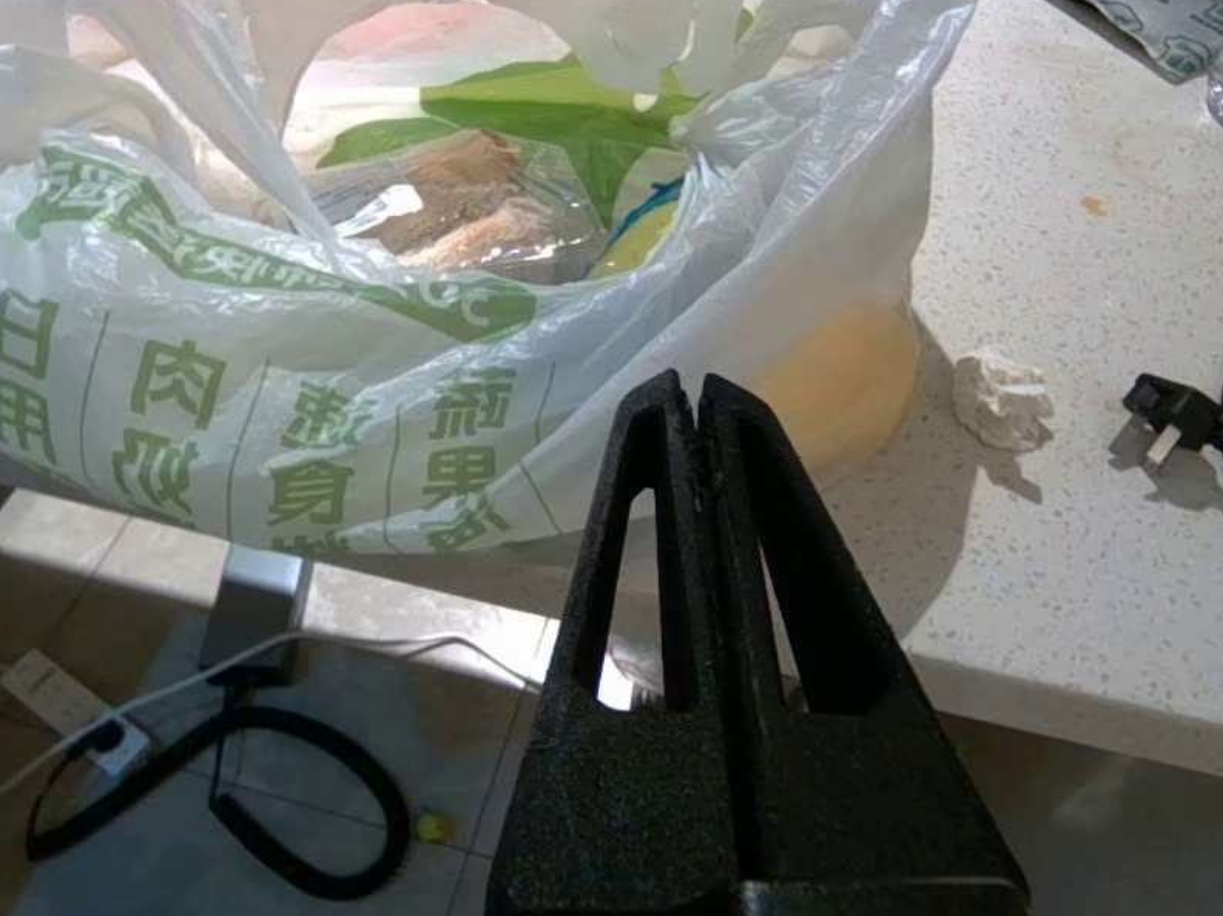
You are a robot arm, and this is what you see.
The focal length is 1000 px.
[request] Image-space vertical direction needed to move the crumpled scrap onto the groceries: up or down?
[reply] Up
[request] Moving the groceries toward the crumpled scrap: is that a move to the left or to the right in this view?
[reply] Right
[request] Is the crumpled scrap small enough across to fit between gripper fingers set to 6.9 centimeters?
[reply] Yes
